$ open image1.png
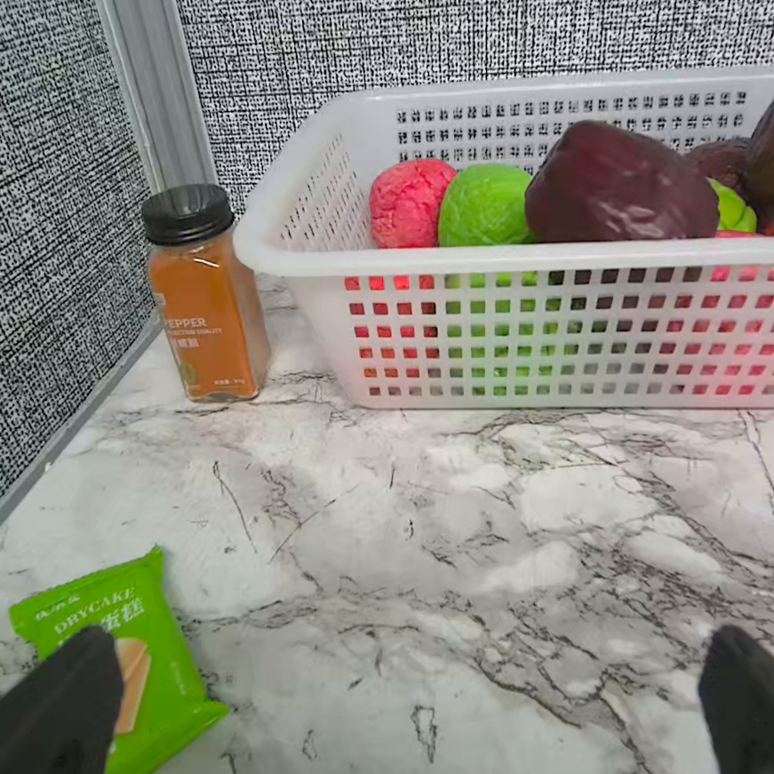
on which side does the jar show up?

left

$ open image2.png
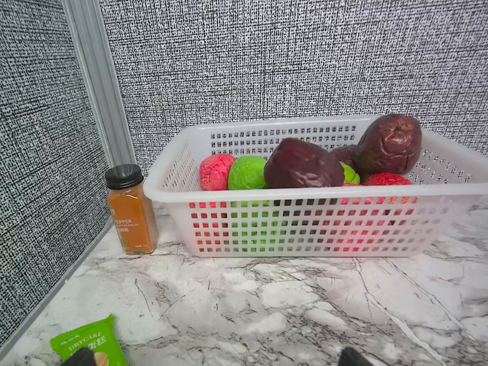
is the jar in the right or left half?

left

